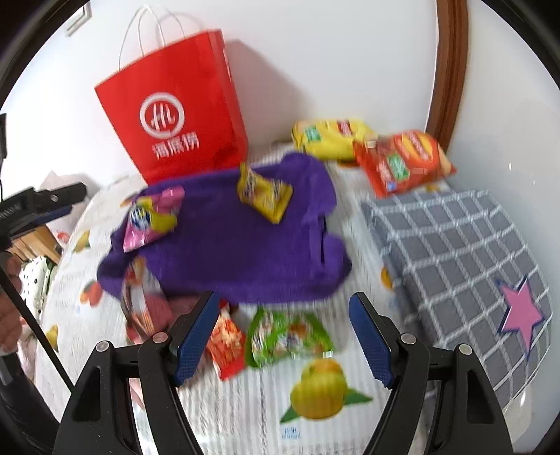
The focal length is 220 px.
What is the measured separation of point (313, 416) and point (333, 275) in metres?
0.14

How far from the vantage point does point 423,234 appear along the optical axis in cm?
22.3

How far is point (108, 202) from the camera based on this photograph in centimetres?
41.3

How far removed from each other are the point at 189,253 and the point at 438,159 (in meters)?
0.43

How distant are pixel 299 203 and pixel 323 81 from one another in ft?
0.92

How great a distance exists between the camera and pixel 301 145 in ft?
1.17

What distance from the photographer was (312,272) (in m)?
0.21

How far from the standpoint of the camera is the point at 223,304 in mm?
218

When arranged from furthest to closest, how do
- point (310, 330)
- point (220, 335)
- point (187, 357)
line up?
point (220, 335), point (310, 330), point (187, 357)

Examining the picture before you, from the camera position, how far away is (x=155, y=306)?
0.17 meters

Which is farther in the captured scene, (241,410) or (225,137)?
(225,137)

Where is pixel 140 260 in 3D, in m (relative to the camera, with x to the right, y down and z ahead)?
(-0.142, 0.022, 0.177)

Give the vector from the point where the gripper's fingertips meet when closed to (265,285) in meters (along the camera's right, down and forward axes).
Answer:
(-0.019, 0.009, 0.073)

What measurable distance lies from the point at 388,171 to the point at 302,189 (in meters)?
0.14

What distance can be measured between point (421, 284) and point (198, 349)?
0.20m

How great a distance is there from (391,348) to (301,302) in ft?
0.52

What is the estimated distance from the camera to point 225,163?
0.38 m

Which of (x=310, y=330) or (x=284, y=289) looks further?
(x=284, y=289)

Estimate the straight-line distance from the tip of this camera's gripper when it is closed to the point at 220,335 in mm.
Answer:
104

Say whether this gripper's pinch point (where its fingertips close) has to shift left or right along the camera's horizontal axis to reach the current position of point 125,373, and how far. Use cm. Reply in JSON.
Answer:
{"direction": "left", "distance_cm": 6.5}

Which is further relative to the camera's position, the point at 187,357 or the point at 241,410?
the point at 241,410

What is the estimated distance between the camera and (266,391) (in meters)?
0.17

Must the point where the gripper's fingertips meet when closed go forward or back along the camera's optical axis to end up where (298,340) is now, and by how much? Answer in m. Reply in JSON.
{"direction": "forward", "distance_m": 0.026}

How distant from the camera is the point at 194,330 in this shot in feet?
0.25

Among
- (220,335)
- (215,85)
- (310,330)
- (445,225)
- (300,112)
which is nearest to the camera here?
(310,330)

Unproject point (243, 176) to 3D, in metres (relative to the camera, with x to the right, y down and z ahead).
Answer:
(-0.057, -0.085, 0.288)

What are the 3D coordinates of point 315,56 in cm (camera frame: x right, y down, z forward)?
(6.1, -35.4, 30.8)
